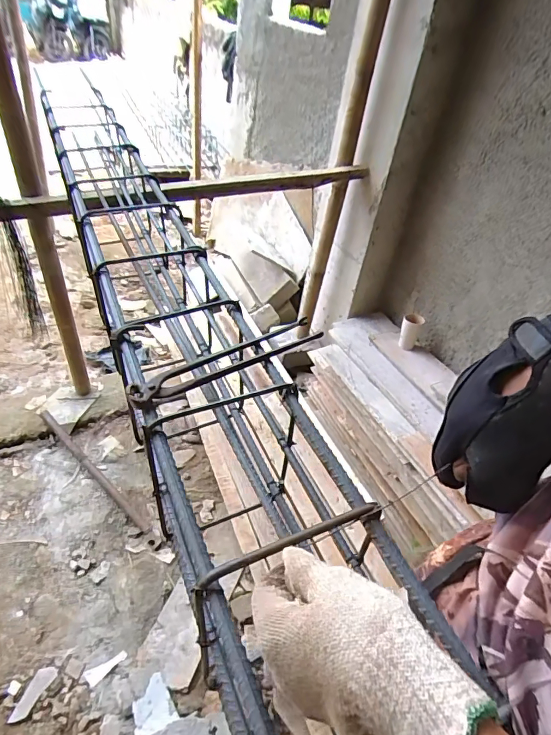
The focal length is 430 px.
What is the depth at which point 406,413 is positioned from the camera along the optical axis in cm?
141.4

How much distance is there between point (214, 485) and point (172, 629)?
1.572ft

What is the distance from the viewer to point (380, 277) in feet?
5.872

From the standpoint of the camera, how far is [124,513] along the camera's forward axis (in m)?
1.445

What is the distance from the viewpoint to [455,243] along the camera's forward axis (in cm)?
144.7

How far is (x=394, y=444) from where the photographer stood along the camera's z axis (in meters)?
1.361

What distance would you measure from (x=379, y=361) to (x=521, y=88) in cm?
90.8

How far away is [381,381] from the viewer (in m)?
1.540

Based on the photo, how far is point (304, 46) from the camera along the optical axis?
2.145 meters

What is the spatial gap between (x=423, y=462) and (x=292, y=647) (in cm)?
113.4

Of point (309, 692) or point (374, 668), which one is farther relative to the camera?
point (309, 692)

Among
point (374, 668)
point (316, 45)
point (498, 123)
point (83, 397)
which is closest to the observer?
point (374, 668)

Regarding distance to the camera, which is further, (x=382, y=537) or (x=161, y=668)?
(x=161, y=668)

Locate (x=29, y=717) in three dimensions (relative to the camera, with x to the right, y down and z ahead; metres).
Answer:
(-0.596, 0.848, 1.050)

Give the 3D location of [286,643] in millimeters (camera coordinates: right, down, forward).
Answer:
(6, 164, 258)

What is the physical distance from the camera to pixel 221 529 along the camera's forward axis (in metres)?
1.471

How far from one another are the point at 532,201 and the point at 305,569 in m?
1.329

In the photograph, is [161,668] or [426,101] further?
[426,101]

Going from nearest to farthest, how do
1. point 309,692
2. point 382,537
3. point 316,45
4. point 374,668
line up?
point 374,668 → point 309,692 → point 382,537 → point 316,45

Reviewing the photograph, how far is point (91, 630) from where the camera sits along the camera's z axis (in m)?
1.189

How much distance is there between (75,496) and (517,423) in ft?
4.912

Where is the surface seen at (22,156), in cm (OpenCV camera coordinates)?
(-71.0, -59.2, 121.5)

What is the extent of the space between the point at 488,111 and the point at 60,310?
1559mm
